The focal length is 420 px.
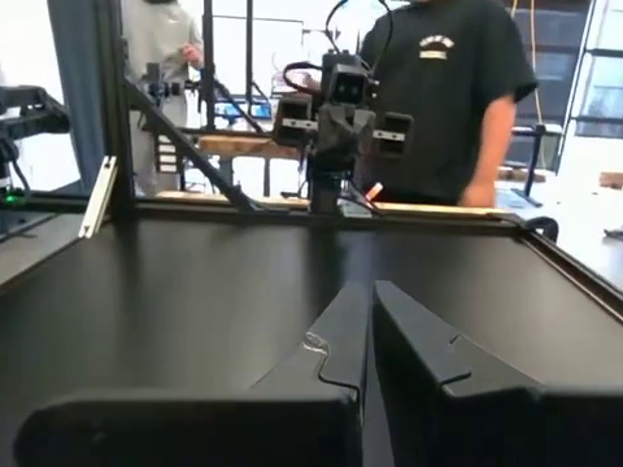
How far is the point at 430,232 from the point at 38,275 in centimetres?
58.9

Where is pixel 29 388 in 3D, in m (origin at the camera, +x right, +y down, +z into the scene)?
(-0.227, 0.125, 0.349)

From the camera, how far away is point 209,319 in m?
0.45

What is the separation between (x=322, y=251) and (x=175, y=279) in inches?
8.55

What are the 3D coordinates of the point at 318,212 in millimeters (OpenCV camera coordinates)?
(14, -38, 751)

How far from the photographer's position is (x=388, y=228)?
756 mm

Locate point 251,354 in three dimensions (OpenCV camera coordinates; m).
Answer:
(-0.056, 0.113, 0.397)

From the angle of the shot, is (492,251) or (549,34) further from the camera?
(549,34)

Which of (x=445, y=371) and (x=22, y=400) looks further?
(x=22, y=400)

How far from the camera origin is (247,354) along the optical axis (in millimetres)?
396

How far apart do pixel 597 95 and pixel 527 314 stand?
3.87m

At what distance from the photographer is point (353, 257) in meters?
0.63

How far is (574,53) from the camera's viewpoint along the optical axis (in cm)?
335.5

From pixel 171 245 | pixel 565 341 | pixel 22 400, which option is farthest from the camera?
pixel 171 245

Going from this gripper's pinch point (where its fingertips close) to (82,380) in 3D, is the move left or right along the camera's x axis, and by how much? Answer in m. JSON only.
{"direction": "left", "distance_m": 0.207}

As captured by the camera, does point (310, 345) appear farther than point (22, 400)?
No

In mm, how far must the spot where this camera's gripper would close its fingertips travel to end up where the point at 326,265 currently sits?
485

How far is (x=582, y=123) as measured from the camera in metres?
3.49

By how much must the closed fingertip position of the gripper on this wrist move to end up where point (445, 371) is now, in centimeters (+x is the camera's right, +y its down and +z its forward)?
(0.3, 0.2, -4.7)

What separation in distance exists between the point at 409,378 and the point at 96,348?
1.311 ft

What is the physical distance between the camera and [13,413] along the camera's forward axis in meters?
0.32

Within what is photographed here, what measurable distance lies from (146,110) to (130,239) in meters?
0.22

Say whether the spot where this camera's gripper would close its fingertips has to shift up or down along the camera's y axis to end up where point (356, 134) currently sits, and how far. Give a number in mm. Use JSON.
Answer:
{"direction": "up", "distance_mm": 144}

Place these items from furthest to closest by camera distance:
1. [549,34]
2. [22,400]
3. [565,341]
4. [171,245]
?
[549,34]
[171,245]
[565,341]
[22,400]

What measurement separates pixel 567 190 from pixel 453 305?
3755mm

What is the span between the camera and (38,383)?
354 mm

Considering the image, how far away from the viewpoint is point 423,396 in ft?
0.22
